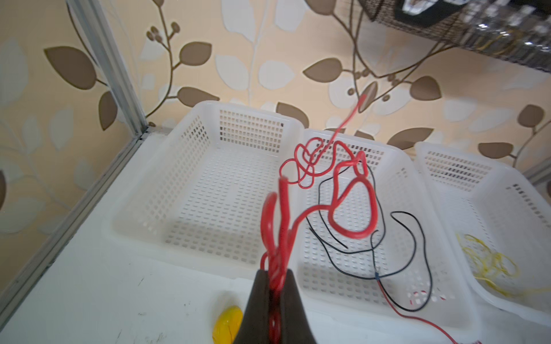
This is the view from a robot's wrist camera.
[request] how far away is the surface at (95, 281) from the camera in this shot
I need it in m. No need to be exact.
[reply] 0.30 meters.
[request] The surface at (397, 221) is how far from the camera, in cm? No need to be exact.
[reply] 41 centimeters.
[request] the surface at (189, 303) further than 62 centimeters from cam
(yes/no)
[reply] No.
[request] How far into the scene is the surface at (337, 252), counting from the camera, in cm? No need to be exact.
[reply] 38 centimeters.
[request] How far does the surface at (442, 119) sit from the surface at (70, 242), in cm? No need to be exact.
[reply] 83 centimeters.
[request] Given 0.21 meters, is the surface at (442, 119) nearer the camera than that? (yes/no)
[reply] No.
